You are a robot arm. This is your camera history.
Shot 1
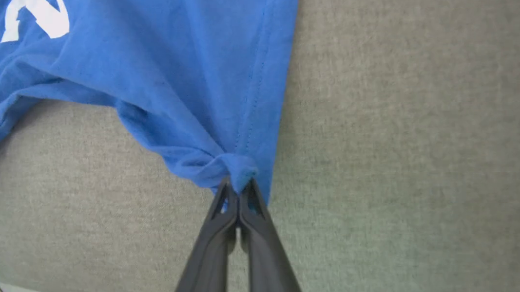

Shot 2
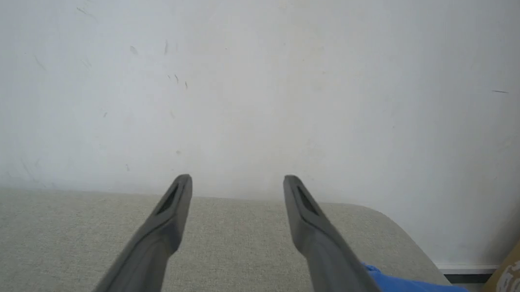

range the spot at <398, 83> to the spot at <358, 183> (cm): 23.7
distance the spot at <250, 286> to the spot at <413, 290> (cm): 17.5
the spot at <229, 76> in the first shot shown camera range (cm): 12.4
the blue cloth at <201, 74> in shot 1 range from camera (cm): 12.9
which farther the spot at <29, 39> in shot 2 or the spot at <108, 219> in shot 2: spot at <29, 39> in shot 2
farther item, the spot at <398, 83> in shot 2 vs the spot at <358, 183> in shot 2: spot at <358, 183> in shot 2
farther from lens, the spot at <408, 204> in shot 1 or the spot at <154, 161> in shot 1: spot at <154, 161> in shot 1
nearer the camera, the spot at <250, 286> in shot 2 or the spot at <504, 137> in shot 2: spot at <250, 286> in shot 2
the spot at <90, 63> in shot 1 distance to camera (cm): 12.7
